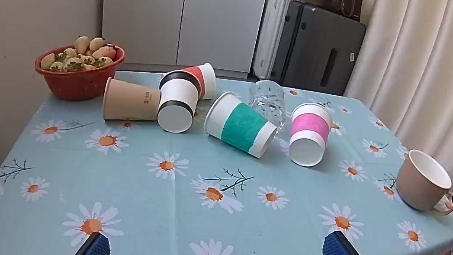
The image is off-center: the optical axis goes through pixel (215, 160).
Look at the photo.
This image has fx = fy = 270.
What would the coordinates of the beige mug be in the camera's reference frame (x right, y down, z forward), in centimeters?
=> (32.3, 3.0, 32.5)
